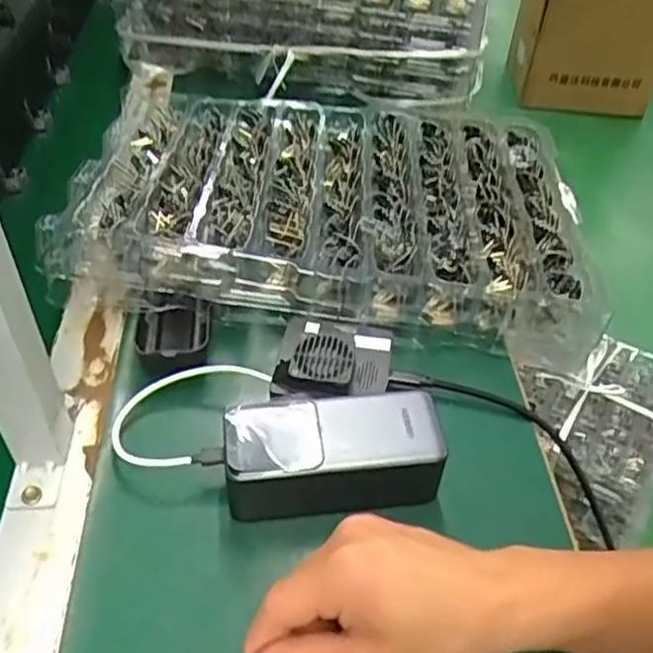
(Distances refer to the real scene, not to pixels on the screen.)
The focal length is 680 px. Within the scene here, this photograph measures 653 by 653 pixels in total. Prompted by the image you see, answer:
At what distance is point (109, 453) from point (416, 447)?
0.19 metres

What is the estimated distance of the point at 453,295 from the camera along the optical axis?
1.639 feet

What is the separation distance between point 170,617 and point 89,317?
0.23 meters

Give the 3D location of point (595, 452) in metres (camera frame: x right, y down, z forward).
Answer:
(0.396, 0.186, 1.005)

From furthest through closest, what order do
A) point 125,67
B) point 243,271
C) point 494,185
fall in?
point 125,67 > point 494,185 > point 243,271

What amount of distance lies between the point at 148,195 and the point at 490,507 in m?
0.35

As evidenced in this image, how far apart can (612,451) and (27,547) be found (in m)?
0.85

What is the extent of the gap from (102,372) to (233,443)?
150 millimetres

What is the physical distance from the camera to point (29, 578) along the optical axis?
0.38 m

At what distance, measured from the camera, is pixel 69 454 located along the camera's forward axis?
439mm

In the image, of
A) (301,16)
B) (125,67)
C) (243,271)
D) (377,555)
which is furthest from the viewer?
(125,67)

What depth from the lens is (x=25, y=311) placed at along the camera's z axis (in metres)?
0.37

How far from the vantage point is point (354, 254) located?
49.7 cm

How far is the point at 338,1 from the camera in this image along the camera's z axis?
2.271 ft

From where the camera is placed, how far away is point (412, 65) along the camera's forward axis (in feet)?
2.37

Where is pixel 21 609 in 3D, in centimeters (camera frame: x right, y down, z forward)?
(-16.6, 15.4, 37.1)

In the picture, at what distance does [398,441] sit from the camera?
1.314ft

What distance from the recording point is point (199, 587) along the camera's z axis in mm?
387

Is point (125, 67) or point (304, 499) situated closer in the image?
point (304, 499)

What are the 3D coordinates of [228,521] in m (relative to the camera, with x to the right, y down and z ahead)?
(-0.059, 0.118, 0.411)

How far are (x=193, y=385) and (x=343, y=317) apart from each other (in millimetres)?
116

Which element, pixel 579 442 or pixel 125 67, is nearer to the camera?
pixel 125 67
